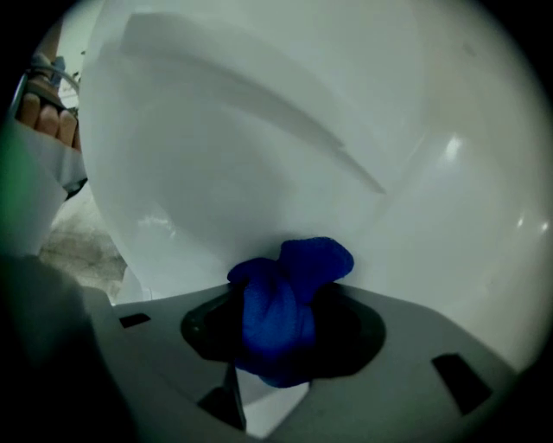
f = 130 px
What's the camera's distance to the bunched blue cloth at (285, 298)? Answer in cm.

I'd say 8 cm.

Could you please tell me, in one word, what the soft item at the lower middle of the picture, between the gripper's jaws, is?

Cloth

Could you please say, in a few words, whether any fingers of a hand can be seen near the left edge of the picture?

Yes, they can.

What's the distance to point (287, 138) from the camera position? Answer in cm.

About 8 cm.

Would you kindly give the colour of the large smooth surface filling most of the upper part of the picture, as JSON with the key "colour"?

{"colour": "white"}

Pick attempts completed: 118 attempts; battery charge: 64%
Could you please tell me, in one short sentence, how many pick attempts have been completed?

118 pick attempts have been completed.

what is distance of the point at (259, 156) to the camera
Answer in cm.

The camera is 8 cm from the point at (259, 156).

